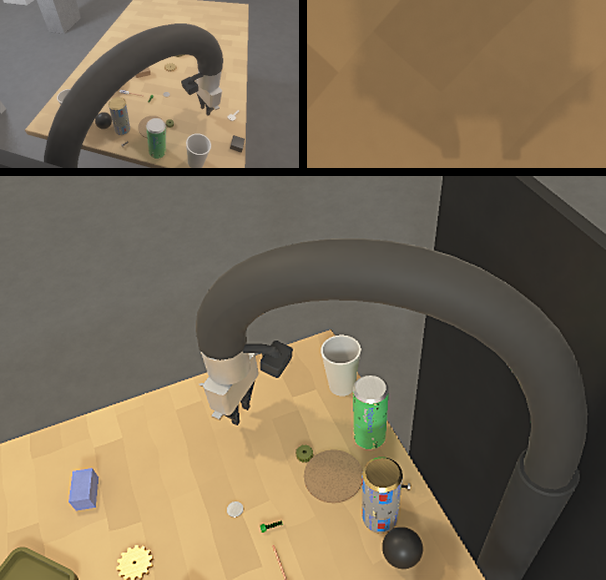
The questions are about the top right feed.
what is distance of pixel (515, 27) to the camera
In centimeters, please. 17.0 centimeters
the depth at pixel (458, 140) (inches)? 7.1 inches
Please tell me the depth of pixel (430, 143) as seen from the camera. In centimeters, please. 18.2 centimeters
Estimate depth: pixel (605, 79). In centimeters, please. 17.4 centimeters
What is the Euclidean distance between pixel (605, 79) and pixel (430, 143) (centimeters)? 10.3 centimeters
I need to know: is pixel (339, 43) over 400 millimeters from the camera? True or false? false
